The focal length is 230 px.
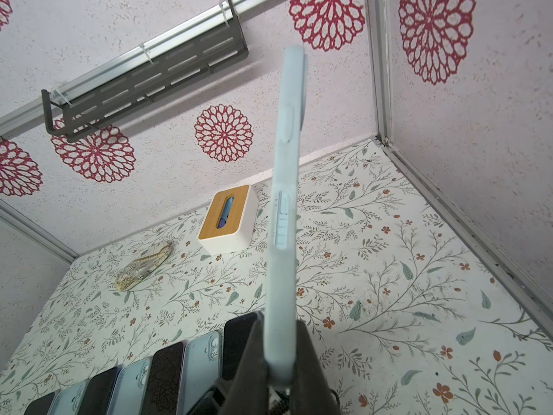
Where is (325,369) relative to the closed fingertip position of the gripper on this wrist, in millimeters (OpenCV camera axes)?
(73, 180, 258)

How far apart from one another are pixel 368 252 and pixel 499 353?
0.21m

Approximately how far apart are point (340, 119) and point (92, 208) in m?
0.86

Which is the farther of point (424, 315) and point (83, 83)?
point (83, 83)

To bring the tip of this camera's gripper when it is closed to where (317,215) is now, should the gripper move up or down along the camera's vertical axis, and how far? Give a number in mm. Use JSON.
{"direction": "up", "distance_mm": 30}

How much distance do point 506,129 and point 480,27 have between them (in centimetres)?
13.9

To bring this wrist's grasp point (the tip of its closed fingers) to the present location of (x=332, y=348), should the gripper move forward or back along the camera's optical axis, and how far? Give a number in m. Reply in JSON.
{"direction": "forward", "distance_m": 0.272}

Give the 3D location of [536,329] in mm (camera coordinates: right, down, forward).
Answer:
(335, 146, 294)

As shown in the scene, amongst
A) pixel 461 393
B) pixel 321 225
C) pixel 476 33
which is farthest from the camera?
pixel 321 225

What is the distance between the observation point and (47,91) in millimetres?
546

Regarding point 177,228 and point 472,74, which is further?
point 177,228

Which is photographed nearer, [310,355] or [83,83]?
[310,355]

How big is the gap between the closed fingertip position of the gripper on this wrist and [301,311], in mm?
356

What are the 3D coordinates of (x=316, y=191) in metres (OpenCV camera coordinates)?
(0.108, -0.042, 0.625)

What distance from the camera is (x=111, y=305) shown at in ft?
2.06

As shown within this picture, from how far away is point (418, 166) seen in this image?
1.984ft

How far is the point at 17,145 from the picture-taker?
0.65 m

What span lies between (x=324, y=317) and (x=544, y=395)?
0.26m

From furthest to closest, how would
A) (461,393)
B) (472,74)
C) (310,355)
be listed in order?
(472,74) > (461,393) > (310,355)

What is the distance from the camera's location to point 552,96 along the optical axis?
255mm

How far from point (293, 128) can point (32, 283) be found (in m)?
1.09

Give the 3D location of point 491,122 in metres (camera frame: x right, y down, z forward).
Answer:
(0.332, -0.122, 0.346)

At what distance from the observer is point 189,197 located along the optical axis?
81.8 cm

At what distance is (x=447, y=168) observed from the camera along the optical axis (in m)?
0.49

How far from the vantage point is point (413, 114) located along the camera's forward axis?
55.0cm

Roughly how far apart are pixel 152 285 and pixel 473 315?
672mm

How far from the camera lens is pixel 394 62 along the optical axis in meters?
0.55
